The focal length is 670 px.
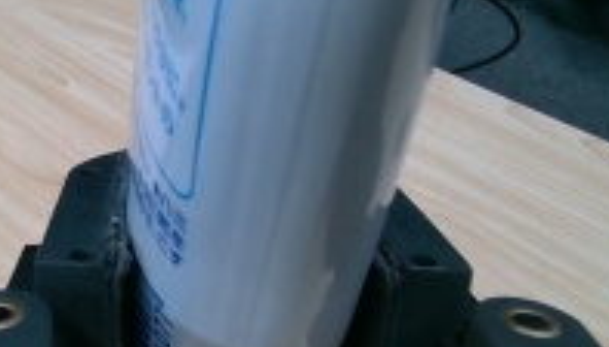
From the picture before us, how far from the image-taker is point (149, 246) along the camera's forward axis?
0.07 meters

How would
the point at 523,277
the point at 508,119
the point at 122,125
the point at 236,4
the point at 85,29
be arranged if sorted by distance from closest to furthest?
1. the point at 236,4
2. the point at 523,277
3. the point at 122,125
4. the point at 508,119
5. the point at 85,29

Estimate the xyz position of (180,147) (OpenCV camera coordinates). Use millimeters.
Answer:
(-12, -3, 64)

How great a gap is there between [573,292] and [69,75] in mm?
322

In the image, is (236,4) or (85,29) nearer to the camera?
(236,4)

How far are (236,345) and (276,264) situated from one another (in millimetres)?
12

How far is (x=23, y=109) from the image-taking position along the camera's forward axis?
0.41 metres

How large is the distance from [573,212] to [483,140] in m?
0.07

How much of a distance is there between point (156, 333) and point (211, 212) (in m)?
0.02

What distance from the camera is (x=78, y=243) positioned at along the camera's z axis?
0.244ft

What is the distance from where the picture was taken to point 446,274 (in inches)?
3.07

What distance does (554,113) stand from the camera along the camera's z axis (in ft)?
5.09

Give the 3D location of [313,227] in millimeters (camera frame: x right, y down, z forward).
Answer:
(1, 5, 66)

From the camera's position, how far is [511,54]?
66.98 inches

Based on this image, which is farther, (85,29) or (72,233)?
(85,29)

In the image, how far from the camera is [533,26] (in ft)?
5.89

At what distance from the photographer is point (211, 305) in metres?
0.07

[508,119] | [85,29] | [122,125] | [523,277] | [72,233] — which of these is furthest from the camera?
[85,29]

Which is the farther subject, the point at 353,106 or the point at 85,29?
the point at 85,29

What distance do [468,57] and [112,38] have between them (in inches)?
52.04

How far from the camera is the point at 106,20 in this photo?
1.613ft

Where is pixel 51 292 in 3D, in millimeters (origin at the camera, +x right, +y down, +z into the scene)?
(-28, 13, 71)

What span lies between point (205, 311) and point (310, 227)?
0.02 m
